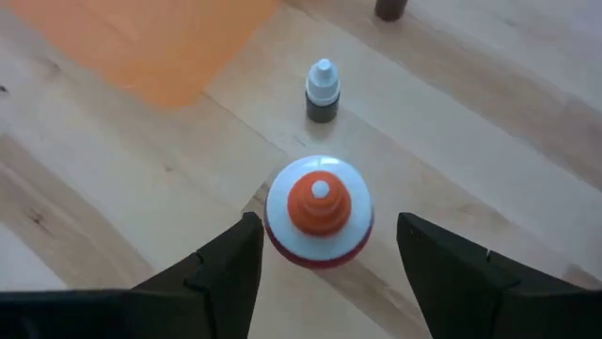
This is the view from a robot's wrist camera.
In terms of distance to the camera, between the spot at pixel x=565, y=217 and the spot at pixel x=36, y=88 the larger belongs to the spot at pixel x=36, y=88.
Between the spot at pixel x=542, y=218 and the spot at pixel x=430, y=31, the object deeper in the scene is the spot at pixel x=430, y=31.
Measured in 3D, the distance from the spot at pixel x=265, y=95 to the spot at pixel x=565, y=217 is 18.3 centimeters.
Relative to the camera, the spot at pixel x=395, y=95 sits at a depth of 18.6 centimeters.
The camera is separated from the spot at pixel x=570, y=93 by 18.1 centimeters.
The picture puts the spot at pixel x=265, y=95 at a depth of 18.9 centimeters.
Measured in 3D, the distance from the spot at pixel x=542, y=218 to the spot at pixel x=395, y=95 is 10.6 centimeters.
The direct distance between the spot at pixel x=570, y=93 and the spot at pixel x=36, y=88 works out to 33.5 centimeters.
